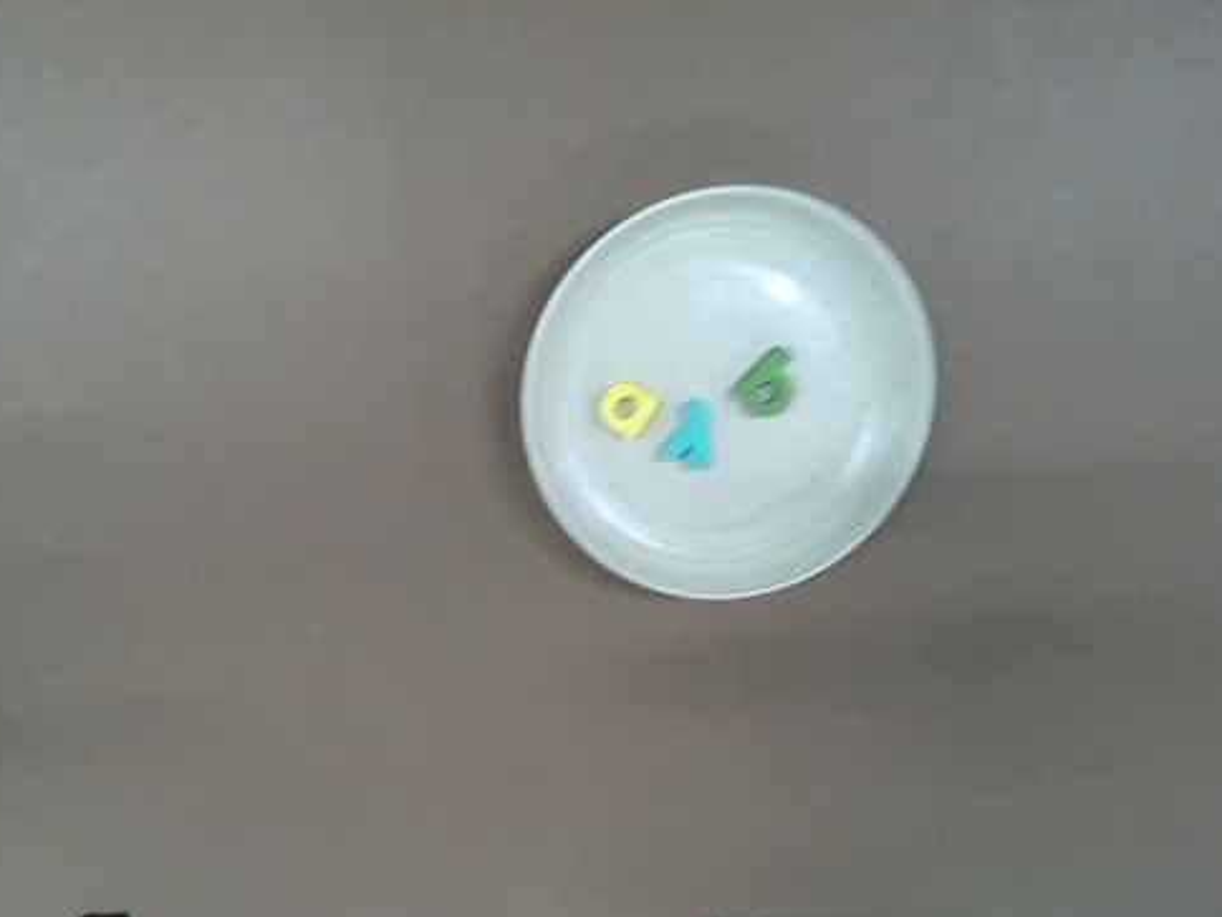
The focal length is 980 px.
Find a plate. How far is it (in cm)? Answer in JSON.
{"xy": [730, 375], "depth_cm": 48.7}
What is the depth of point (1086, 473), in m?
0.498
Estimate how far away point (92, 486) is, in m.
0.515
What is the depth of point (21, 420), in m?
0.506
